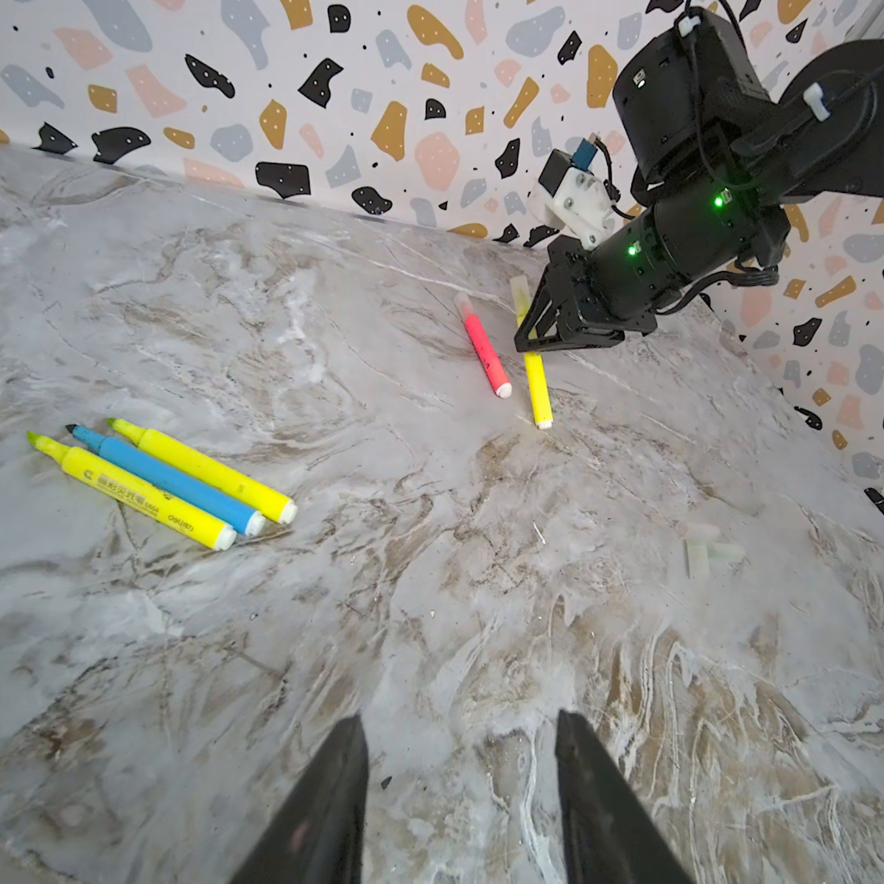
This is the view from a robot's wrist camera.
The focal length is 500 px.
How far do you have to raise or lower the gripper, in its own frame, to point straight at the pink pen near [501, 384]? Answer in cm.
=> 5.6 centimetres down
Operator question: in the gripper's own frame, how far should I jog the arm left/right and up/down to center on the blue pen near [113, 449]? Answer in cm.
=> 20.0 centimetres left, 3.3 centimetres down
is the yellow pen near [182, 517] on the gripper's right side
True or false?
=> false
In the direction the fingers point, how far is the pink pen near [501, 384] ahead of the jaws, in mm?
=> 375 millimetres
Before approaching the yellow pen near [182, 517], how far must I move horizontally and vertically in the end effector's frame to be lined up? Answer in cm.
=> 15.6 centimetres left, 6.1 centimetres down
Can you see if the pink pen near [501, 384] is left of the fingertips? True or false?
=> false
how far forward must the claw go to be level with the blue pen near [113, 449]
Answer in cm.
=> 20.1 centimetres
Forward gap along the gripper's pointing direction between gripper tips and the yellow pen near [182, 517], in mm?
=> 176 millimetres
